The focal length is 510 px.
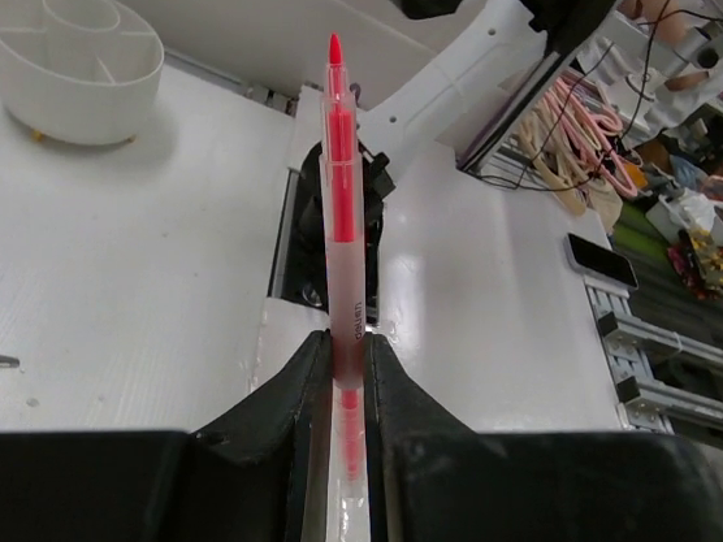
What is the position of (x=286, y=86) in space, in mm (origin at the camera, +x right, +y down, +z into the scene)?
(-112, -277, 774)

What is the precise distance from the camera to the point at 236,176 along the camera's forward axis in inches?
24.01

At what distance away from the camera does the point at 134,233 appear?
502 mm

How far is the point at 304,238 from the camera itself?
573 mm

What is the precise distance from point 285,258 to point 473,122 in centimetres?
42.4

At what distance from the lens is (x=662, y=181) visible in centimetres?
270.2

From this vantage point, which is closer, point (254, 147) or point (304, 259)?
point (304, 259)

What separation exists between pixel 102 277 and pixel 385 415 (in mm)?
446

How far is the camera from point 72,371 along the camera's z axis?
15.89 inches

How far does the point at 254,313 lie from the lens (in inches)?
20.09

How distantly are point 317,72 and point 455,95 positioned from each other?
349mm

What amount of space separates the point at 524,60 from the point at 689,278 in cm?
253.1

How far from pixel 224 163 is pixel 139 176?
0.102 metres

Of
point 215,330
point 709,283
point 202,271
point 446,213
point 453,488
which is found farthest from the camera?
point 709,283

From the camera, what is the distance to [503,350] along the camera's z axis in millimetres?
637

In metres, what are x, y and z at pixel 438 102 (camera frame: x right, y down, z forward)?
(0.072, -0.156, 0.473)

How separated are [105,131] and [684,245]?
2828mm

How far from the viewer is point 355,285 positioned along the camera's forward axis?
13.3 centimetres

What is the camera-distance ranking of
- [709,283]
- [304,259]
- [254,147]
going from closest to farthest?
[304,259], [254,147], [709,283]

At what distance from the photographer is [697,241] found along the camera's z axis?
2585 millimetres

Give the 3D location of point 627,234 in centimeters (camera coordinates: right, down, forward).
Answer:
(133.7, -18.3, 252.7)

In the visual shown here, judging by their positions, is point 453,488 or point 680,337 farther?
point 680,337

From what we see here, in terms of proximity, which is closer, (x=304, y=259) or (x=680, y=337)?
(x=304, y=259)
